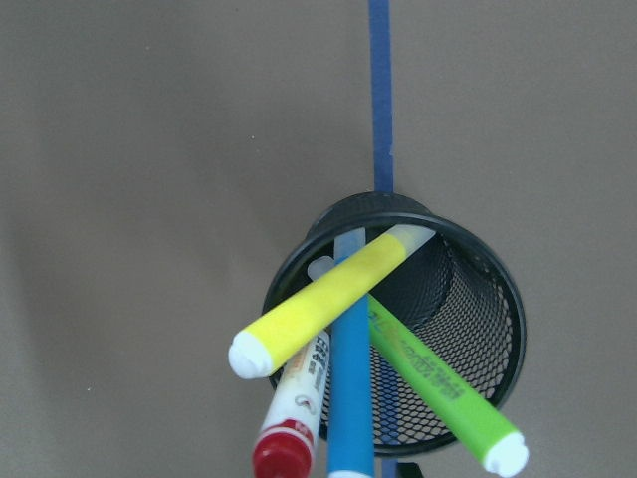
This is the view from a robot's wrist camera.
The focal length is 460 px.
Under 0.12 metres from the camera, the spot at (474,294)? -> No
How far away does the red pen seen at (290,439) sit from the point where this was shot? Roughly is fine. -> 12 centimetres
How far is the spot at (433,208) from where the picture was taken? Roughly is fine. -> 24 centimetres
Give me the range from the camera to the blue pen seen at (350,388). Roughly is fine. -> 16 centimetres
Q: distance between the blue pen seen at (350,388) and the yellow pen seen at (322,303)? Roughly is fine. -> 3 centimetres
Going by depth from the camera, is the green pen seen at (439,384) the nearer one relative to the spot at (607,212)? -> Yes
